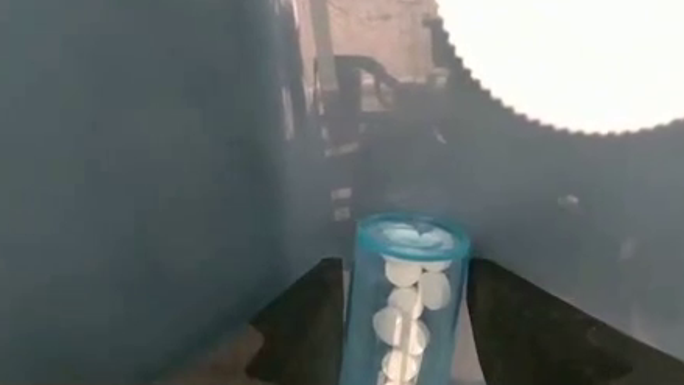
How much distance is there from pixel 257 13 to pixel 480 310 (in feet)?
0.236

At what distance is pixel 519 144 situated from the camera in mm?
99

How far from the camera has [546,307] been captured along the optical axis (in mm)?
78

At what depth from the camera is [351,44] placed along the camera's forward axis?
3.96 inches

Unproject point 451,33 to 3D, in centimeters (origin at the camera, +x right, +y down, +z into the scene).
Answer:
(2.1, -3.0, 9.5)

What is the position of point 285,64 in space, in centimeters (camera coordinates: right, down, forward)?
(-1.1, -2.6, 10.4)

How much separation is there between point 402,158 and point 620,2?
4.9 cm

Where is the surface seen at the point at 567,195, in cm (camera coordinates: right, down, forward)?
(4.5, 0.1, 9.9)

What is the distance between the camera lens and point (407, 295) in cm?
9.4

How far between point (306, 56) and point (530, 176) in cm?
5.2

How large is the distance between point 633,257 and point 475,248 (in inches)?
1.24

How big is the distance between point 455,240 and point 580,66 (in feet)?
0.132

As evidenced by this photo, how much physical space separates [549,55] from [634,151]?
0.025m

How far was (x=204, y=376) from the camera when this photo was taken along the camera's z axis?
6.0 centimetres

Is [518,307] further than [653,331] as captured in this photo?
No

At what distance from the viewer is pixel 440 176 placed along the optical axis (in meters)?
0.104

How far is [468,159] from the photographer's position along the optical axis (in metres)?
0.102

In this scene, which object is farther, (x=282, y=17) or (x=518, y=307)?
(x=282, y=17)

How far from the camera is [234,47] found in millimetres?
96

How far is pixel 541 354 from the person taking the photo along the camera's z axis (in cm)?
7.0
